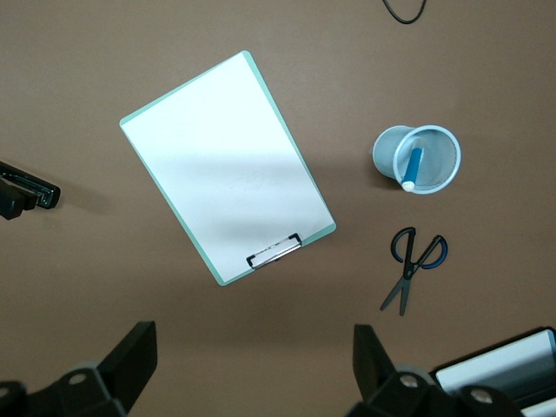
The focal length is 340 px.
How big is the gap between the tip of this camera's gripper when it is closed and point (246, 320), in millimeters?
453

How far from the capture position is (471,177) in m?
0.542

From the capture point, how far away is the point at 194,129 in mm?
509

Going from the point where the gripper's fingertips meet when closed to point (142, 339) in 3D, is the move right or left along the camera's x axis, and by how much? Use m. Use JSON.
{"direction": "left", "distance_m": 0.045}

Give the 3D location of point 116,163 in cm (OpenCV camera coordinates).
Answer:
(-25.4, -7.2, 52.0)

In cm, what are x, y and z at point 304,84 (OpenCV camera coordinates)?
(3.6, -18.7, 50.0)

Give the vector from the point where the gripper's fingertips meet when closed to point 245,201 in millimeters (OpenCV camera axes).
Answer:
(-44, -74, 375)

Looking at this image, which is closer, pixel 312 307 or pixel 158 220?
pixel 158 220

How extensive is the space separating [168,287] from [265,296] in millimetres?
167

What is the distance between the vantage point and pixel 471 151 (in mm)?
531

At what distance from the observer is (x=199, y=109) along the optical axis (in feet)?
1.648

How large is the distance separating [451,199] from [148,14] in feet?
1.771

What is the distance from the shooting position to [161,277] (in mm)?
569

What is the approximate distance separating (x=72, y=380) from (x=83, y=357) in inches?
24.26

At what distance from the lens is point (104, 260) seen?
0.559 metres

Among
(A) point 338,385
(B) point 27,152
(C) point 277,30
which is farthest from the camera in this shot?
(A) point 338,385

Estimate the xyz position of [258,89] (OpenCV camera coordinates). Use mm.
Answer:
(-32, -179, 498)

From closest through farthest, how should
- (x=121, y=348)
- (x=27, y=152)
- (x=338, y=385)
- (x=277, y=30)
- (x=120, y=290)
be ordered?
1. (x=121, y=348)
2. (x=277, y=30)
3. (x=27, y=152)
4. (x=120, y=290)
5. (x=338, y=385)

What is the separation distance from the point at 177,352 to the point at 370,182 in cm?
45.3

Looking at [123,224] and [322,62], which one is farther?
[123,224]

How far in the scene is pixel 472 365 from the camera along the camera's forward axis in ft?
1.988

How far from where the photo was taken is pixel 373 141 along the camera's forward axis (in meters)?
0.523

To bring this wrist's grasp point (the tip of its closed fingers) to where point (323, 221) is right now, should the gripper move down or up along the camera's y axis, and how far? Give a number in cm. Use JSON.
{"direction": "up", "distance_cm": 4.2}

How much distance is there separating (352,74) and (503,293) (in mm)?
466

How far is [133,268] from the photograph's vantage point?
0.563 meters

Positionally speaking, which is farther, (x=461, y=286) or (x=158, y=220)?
(x=461, y=286)

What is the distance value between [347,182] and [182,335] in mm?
393
